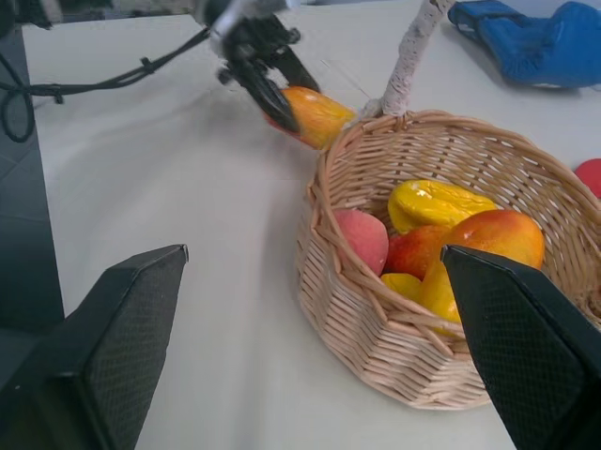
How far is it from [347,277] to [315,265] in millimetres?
40

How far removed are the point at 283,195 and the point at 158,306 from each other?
0.279 m

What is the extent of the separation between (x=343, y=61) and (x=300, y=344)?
0.445 m

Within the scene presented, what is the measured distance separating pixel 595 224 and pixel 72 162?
0.437 meters

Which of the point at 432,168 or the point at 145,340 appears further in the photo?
the point at 432,168

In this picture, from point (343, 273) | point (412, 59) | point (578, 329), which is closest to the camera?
point (578, 329)

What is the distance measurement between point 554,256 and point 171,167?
33.7 cm

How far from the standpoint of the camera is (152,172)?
14.28 inches

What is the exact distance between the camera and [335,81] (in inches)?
20.23

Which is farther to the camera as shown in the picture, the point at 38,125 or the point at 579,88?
the point at 579,88

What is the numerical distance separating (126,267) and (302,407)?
0.198 metres

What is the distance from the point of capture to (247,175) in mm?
369

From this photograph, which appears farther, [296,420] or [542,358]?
[296,420]

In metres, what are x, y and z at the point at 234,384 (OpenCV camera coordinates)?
(-0.040, 0.107, 0.243)

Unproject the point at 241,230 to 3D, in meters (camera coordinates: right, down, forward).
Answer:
(-0.047, 0.006, 0.325)

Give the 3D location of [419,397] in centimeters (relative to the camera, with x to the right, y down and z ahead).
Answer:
(7.6, 10.7, 22.5)

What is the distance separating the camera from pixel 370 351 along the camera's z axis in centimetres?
21.4

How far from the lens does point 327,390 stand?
0.797 ft

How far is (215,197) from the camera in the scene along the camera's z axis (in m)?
0.348

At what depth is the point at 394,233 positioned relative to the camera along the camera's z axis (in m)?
0.317

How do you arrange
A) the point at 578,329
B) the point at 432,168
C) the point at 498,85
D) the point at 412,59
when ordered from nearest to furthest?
1. the point at 578,329
2. the point at 412,59
3. the point at 432,168
4. the point at 498,85

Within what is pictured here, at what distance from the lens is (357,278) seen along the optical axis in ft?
0.612

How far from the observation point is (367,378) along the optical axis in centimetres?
23.8
